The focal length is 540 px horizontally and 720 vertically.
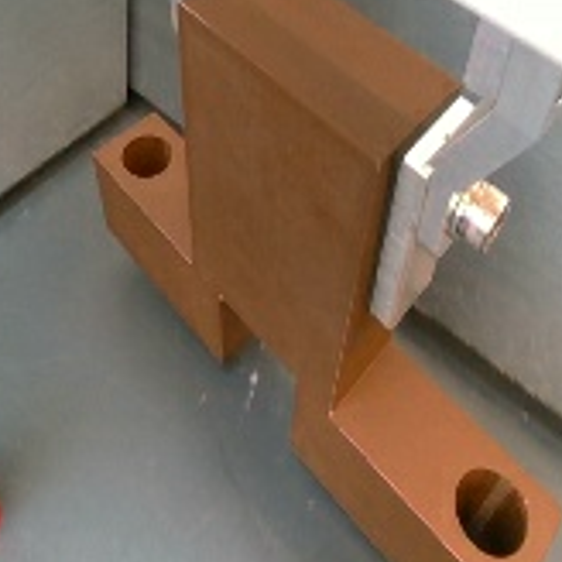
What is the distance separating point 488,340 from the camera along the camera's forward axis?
0.20m

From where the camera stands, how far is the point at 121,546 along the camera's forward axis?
0.17 m

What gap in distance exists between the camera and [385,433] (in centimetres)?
16.7

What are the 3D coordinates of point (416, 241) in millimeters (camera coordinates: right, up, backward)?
(31, 7, -126)

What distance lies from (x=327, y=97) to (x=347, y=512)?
103 mm

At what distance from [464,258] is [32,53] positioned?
0.695 feet

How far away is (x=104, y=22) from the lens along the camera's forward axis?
0.924 feet

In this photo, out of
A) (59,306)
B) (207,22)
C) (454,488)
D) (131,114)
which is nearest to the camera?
(207,22)

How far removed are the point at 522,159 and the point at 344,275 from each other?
102mm

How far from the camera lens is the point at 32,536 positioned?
171 millimetres

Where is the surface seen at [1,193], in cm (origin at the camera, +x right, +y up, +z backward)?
(-13.1, 3.1, -24.9)

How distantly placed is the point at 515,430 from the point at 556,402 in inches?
0.63

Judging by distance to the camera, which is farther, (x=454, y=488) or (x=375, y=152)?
(x=454, y=488)

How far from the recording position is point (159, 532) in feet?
0.57

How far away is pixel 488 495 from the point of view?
17.1 centimetres

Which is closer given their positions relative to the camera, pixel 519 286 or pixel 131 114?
pixel 519 286

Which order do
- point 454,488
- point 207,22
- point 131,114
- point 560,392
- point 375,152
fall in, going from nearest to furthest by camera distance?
point 375,152, point 207,22, point 454,488, point 560,392, point 131,114

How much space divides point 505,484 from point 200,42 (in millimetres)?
132

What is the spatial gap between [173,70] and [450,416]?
0.624ft

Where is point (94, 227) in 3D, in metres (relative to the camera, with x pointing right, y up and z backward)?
(-0.087, 0.018, -0.247)

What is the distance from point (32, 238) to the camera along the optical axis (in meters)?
0.24

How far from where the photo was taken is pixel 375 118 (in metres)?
0.12

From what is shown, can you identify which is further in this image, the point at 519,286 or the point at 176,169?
the point at 176,169
